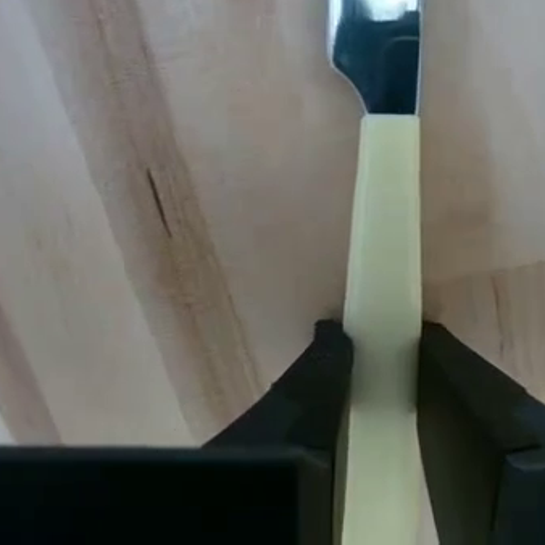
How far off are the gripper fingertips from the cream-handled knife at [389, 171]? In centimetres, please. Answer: Around 4.3 centimetres
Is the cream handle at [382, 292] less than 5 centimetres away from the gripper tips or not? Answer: Yes
